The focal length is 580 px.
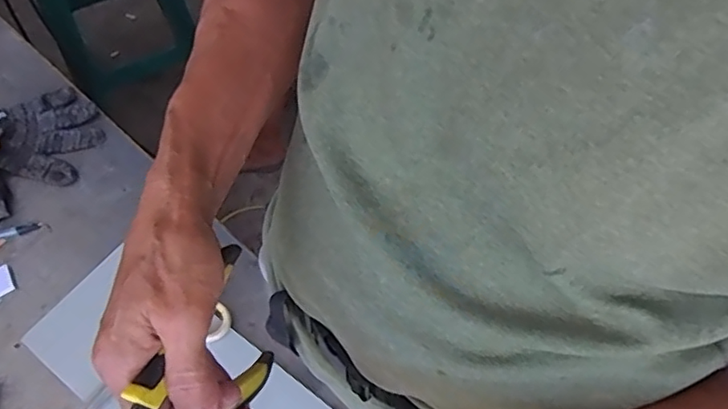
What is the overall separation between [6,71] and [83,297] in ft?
1.155

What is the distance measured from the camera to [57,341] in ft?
1.811

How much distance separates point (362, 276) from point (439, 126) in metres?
0.095

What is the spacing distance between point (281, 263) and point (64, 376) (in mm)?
325

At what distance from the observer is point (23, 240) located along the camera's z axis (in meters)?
0.600

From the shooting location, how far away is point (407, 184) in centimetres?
31.0

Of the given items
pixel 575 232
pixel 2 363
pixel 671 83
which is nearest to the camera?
pixel 671 83

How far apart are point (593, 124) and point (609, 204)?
0.033m

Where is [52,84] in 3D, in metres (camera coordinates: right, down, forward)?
(-0.392, -0.150, 0.712)

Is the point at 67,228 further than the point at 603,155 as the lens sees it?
Yes

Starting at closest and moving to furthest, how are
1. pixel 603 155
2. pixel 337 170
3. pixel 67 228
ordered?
1. pixel 603 155
2. pixel 337 170
3. pixel 67 228

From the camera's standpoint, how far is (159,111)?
1555 millimetres

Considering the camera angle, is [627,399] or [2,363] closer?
[627,399]

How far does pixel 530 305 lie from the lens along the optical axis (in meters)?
0.298

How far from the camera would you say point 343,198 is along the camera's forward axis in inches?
12.20

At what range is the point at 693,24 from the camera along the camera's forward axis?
176 mm

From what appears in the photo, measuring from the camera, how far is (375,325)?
0.324m

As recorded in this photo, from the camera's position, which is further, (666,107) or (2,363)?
(2,363)

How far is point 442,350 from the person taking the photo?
0.308 metres

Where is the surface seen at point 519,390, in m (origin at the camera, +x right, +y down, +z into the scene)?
(0.083, 0.101, 0.315)

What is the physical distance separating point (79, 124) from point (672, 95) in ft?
2.162

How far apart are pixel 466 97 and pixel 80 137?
22.43 inches

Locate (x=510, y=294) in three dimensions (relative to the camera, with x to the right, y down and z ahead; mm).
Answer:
(73, 46, 298)
